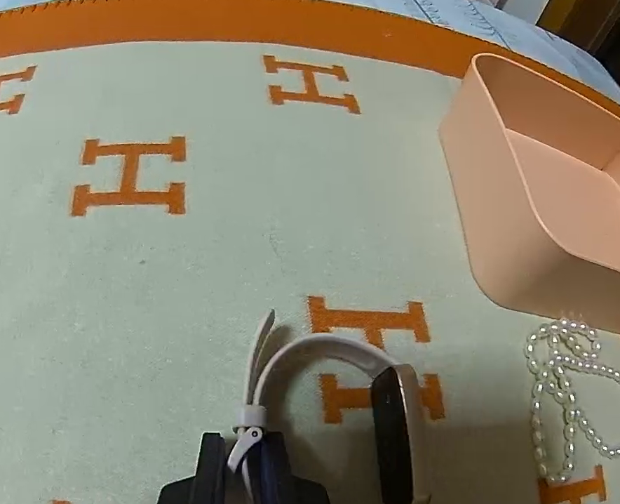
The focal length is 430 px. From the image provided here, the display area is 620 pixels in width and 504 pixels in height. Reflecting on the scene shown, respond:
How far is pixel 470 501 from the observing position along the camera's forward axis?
125 mm

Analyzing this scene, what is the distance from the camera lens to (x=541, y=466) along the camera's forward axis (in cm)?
13.7

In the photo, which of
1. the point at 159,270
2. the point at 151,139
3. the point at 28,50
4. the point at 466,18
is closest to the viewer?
the point at 159,270

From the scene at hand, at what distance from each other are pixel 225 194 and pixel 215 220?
0.045 feet

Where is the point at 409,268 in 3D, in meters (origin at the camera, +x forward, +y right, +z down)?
(0.167, 0.039, 0.005)

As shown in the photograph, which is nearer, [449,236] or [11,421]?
[11,421]

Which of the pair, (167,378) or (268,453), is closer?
(268,453)

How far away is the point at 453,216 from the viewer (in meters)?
0.19

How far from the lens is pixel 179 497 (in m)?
0.08

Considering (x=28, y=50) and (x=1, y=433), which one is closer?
(x=1, y=433)

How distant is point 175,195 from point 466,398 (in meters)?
0.13

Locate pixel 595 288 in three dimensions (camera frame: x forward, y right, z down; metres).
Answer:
(0.149, 0.118, 0.008)

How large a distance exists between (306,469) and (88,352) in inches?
3.13

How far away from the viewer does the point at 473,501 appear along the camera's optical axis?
0.12 m

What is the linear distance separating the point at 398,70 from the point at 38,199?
210 mm

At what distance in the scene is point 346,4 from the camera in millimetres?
293

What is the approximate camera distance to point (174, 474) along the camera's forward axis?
0.11m

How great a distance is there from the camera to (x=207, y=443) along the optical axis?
0.342 feet

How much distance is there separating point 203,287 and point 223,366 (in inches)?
1.13

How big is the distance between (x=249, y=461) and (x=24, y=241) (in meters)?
0.12

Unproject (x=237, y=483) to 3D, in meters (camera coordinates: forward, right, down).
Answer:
(0.112, -0.020, 0.067)

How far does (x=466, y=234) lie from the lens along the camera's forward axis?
18.2 cm

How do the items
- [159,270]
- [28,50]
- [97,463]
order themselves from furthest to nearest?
[28,50], [159,270], [97,463]
